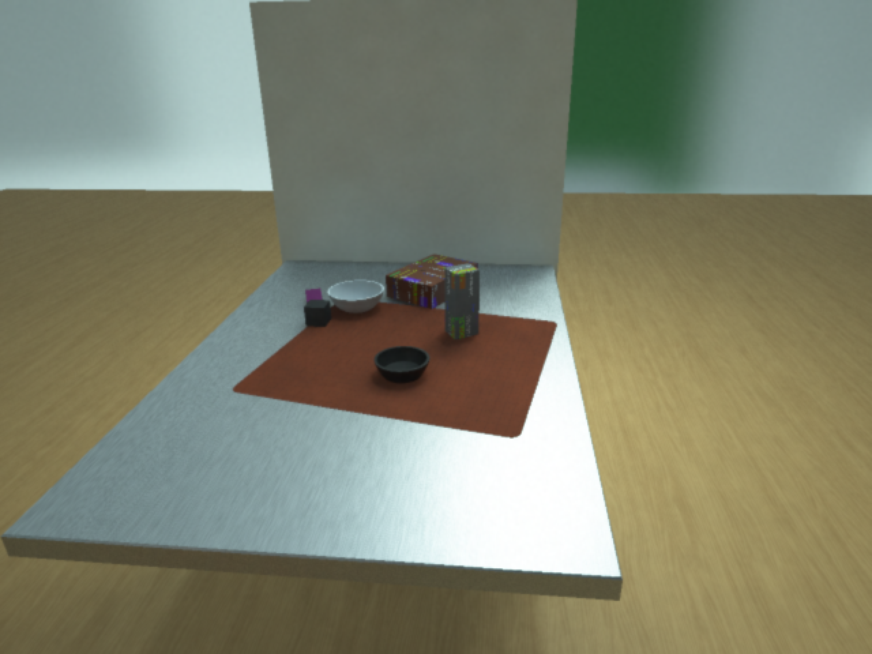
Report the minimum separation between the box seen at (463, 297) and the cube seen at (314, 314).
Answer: 20.7 cm.
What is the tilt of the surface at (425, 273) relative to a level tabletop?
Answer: 0°.
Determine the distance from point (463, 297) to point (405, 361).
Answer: 14.5 cm.
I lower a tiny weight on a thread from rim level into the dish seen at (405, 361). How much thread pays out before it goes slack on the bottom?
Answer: 2.0 cm.
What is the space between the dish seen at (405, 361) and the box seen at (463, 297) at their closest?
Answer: 9.7 cm.
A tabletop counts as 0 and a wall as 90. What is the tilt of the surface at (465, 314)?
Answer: 90°.
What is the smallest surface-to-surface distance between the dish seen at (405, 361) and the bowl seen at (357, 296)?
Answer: 17.7 cm.
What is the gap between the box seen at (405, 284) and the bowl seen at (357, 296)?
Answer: 2.3 cm.
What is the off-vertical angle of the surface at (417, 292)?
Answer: 0°.
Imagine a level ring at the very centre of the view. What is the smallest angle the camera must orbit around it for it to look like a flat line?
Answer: 25°.
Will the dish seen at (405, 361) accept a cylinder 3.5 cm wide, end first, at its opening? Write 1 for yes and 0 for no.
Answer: 1
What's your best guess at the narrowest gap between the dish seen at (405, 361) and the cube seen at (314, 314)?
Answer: 18.0 cm.
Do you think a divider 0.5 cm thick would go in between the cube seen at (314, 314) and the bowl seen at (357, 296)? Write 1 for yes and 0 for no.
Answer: 1
